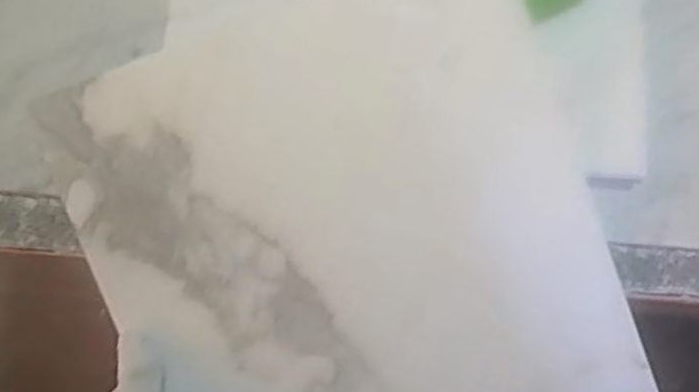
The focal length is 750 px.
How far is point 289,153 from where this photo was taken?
462mm

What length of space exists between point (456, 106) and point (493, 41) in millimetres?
44

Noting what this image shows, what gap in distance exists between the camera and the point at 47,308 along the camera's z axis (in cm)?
133.1

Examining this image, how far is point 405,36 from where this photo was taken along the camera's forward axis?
17.99 inches

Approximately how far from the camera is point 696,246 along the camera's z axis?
1.507ft

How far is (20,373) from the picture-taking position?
4.268 ft

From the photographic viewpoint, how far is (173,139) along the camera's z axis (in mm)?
464

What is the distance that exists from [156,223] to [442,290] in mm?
179

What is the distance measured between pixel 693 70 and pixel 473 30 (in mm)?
152

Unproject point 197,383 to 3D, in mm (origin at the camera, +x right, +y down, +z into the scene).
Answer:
(-93, 117, 472)

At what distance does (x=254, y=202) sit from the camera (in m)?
0.46

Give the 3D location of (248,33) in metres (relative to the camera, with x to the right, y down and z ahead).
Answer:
(-0.060, -0.097, 0.466)

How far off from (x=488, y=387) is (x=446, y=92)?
183 mm

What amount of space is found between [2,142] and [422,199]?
0.27 m

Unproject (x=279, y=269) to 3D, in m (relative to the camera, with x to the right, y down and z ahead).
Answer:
(-0.042, 0.046, 0.469)

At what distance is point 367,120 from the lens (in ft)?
1.51

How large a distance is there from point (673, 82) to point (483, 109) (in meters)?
0.13

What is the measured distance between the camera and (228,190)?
0.47 metres
